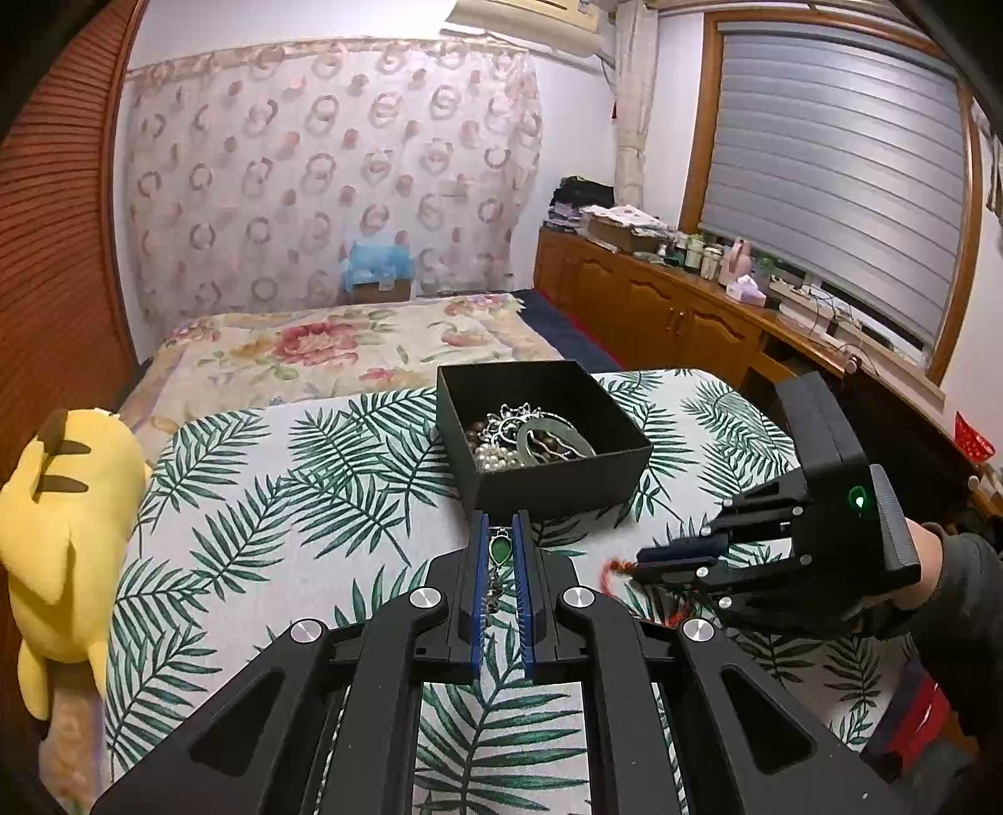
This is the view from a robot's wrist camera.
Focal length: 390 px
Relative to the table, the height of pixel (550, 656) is 129 mm.
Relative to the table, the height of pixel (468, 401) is 28 mm.
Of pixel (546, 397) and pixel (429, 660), pixel (429, 660) is higher.
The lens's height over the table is 205 mm.
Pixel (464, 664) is 127 mm above the table.
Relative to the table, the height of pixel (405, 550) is 0 mm.
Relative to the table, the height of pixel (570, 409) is 18 mm.
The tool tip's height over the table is 100 mm.
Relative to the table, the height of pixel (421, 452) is 0 mm.
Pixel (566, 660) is 129 mm above the table.
